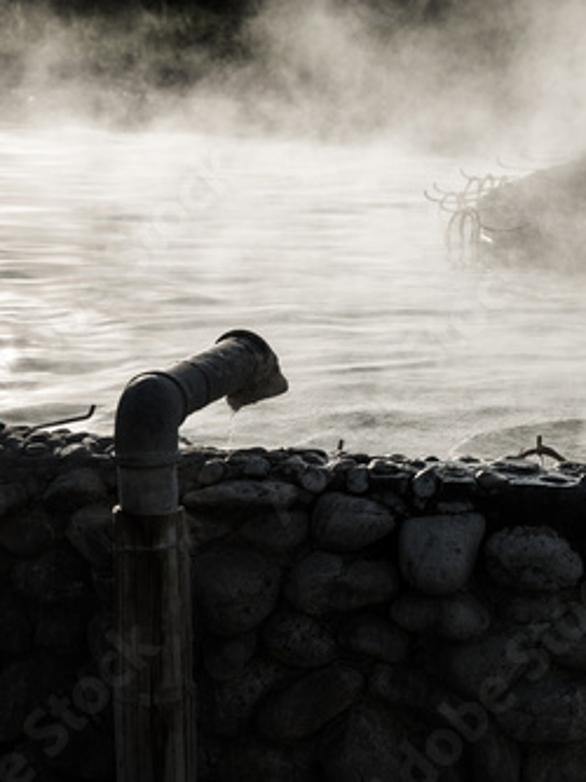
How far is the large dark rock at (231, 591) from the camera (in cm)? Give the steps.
Edges: (235, 547), (235, 635)
Actual span ≈ 28.3 cm
Span in pixels = 635 - 547 = 88 px
Focal length ≈ 1360 px
Distance from the camera = focal length · actual span / span in pixels = 1360 · 28.3 / 88 = 437.4 cm
